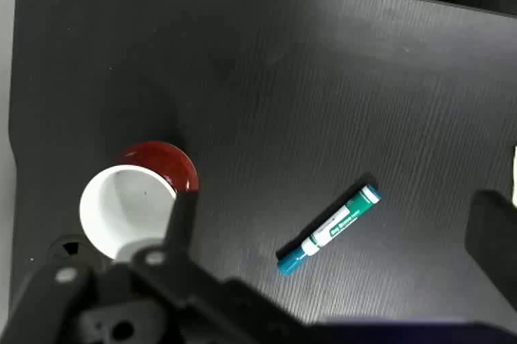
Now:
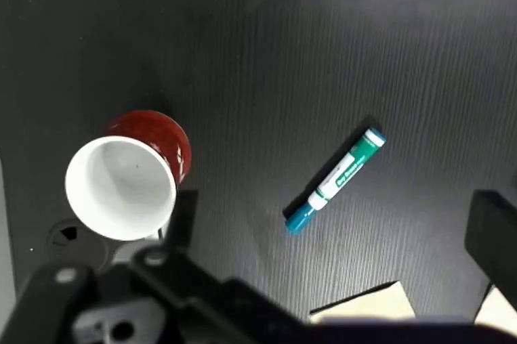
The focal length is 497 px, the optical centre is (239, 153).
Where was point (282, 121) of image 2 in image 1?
[287, 168]
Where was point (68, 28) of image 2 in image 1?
[99, 58]
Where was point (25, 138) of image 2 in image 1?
[42, 154]
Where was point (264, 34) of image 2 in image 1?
[280, 87]
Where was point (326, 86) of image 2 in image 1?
[331, 140]
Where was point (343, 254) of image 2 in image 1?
[328, 301]
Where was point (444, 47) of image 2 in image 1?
[443, 119]
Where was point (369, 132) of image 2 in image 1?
[366, 188]
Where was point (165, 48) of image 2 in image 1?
[186, 87]
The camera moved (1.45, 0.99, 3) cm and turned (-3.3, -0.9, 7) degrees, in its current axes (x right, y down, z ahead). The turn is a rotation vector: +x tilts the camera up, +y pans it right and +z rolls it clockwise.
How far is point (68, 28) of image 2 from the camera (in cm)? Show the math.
Match in image 1: (99, 58)
Lens distortion: small
Without the rotation = (99, 58) rotated by (3.3, 0.9, -7) degrees = (93, 46)
Parallax in x = 93 - 68 = 25 px
Pixels from centre = 93 - 239 = -146 px
Depth = (focal length × move right - pixels from centre × move ahead) / parallax = (497 × 1.45 - (-146) × 3) / 25 = (720.65 - (-438)) / 25 = 1158.65 / 25 = 46.3 cm
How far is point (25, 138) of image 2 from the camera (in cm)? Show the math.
Match in image 1: (42, 154)
Lens distortion: small
Without the rotation = (42, 154) rotated by (3.3, 0.9, -7) degrees = (51, 149)
Parallax in x = 51 - 25 = 26 px
Pixels from centre = 51 - 239 = -188 px
Depth = (focal length × move right - pixels from centre × move ahead) / parallax = (497 × 1.45 - (-188) × 3) / 26 = (720.65 - (-564)) / 26 = 1284.65 / 26 = 49.4 cm
